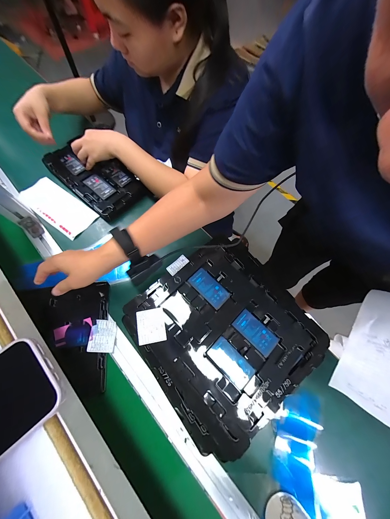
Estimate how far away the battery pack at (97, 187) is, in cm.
51.4
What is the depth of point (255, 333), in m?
0.379
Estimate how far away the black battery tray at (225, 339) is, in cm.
39.6
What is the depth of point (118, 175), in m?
0.534
